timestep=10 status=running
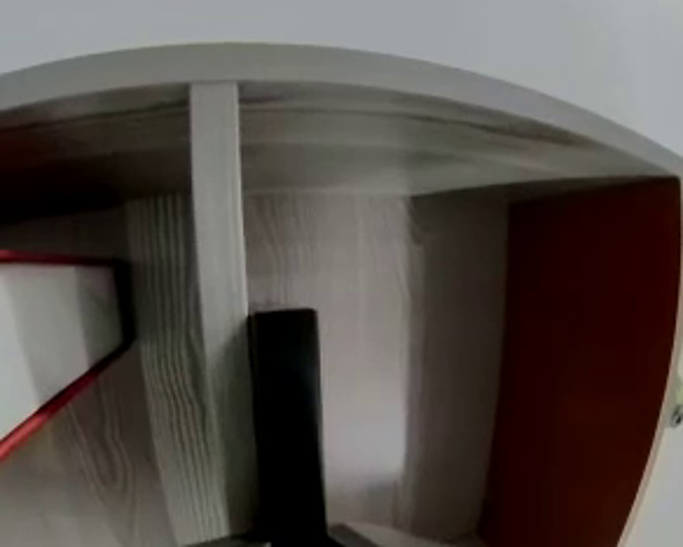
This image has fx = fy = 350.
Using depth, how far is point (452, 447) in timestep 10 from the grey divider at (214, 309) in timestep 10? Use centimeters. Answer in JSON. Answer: {"value_cm": 24.7}
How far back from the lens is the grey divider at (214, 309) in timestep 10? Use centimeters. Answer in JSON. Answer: {"value_cm": 9.2}
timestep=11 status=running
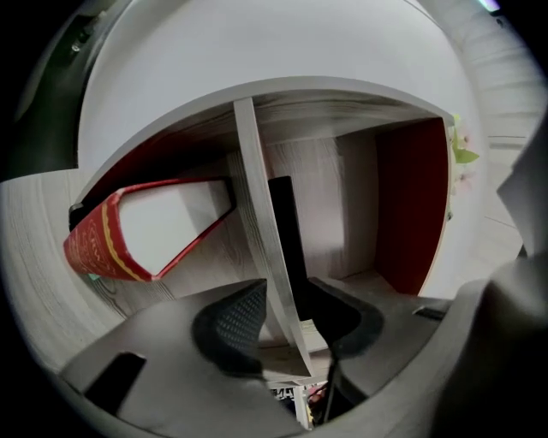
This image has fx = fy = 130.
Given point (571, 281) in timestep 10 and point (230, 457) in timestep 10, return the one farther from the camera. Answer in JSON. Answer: {"value": "point (571, 281) in timestep 10"}
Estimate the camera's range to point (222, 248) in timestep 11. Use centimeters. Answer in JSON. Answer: {"value_cm": 23.5}
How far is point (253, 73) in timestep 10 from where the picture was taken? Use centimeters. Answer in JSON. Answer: {"value_cm": 8.4}
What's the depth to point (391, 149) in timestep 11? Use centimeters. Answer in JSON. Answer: {"value_cm": 15.6}
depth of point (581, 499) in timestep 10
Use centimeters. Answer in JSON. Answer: {"value_cm": 18.9}
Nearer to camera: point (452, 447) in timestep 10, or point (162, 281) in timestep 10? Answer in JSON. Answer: {"value": "point (162, 281) in timestep 10"}
